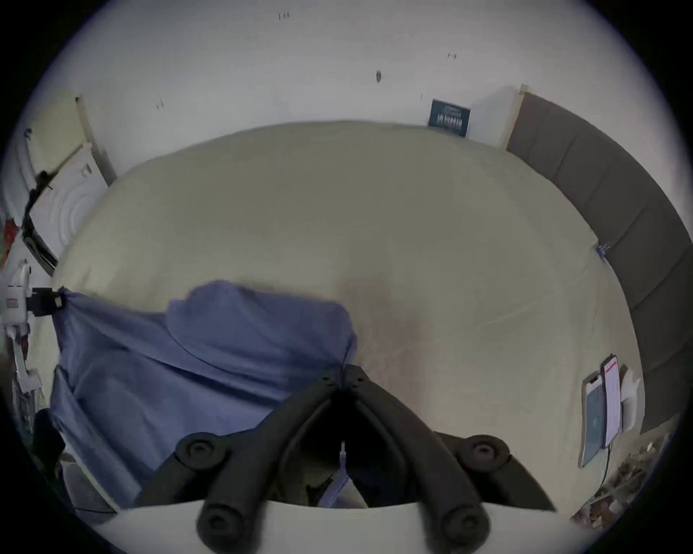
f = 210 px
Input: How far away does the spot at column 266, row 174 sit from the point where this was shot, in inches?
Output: 16 inches
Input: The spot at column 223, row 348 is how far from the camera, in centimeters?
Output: 17 centimeters
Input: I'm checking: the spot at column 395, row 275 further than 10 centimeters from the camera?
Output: yep
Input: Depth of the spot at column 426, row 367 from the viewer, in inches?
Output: 7 inches
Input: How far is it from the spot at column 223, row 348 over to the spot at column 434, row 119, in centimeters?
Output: 99 centimeters
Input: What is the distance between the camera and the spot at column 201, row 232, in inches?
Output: 12 inches
